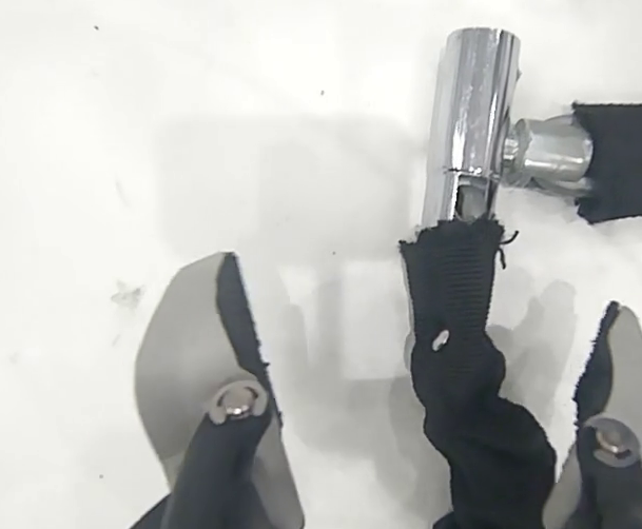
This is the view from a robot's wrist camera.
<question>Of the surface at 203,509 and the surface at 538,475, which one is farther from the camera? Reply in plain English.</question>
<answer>Probably the surface at 538,475.</answer>
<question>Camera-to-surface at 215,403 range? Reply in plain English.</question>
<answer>80mm from the camera.</answer>
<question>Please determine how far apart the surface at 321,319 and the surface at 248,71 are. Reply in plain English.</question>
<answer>I get 70mm.</answer>
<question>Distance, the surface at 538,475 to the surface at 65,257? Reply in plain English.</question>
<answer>approx 141mm</answer>
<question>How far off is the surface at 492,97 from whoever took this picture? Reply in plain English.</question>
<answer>It's 118mm away.</answer>
